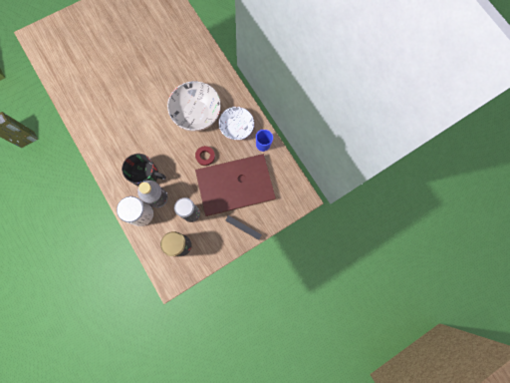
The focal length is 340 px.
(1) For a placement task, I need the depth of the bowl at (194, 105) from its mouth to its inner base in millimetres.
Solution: 50
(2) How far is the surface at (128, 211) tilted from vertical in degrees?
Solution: 90
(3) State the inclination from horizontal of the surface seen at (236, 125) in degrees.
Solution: 0
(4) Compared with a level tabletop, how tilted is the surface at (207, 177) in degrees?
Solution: 0
